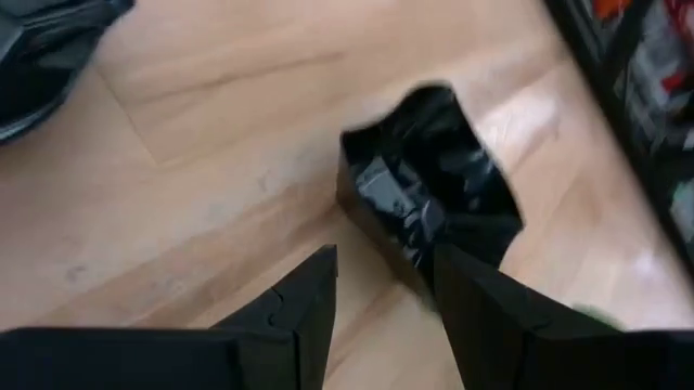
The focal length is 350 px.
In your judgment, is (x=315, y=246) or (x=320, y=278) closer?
(x=320, y=278)

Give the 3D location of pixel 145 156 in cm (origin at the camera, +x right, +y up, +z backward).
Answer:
(-7.0, 1.4, -12.1)

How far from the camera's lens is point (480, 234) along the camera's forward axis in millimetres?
151

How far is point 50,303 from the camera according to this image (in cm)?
9.6

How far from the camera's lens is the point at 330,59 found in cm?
18.5

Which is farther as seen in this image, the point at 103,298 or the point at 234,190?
the point at 234,190

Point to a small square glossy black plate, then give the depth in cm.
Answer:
(435,200), 14.7 cm

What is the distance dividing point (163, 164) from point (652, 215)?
0.535m

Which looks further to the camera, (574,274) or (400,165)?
(574,274)

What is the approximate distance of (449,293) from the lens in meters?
0.091

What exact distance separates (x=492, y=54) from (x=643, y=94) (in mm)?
225

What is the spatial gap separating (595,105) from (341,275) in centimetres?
43.1

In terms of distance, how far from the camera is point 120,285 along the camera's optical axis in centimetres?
10.7

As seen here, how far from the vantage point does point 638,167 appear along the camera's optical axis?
0.420 meters

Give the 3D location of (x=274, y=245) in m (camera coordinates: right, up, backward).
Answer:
(-0.029, -0.019, -0.139)

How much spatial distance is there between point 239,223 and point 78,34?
0.074 metres

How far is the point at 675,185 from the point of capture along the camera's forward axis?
0.406 metres

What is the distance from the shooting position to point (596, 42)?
15.50 inches
